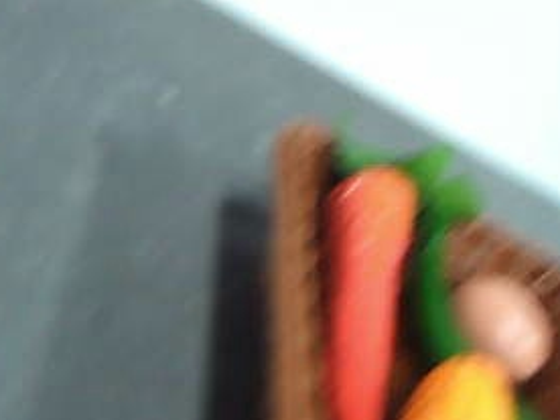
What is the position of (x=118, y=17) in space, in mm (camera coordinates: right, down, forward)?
(-104, -124, 628)

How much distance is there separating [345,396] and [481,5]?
49.3 cm

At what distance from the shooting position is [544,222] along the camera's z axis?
30.75 inches

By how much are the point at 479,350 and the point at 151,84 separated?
0.261 m

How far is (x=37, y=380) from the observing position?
0.323 m

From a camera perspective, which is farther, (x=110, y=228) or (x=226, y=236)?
(x=226, y=236)

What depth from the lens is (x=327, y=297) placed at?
399mm

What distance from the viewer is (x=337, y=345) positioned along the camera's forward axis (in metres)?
0.374

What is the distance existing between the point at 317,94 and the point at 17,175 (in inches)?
13.50

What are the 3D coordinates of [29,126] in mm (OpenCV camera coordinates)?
(-119, -39, 459)

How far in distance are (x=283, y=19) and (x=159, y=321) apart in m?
0.436

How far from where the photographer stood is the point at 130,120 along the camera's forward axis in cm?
52.1

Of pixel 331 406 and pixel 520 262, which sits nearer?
pixel 331 406

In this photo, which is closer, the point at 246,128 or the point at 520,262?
the point at 520,262

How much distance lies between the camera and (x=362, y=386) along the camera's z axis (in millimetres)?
361

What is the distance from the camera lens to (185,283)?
16.51 inches

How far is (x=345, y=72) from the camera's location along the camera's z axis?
2.603 ft

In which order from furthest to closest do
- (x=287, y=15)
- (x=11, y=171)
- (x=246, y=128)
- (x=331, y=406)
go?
1. (x=287, y=15)
2. (x=246, y=128)
3. (x=11, y=171)
4. (x=331, y=406)

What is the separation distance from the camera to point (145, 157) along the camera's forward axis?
0.495 meters

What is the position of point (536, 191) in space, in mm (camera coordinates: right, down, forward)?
(236, -17, 838)

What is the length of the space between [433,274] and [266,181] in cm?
13.9

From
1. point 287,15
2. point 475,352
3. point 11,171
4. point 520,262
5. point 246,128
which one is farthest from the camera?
point 287,15

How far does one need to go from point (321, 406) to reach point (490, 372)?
0.079 meters
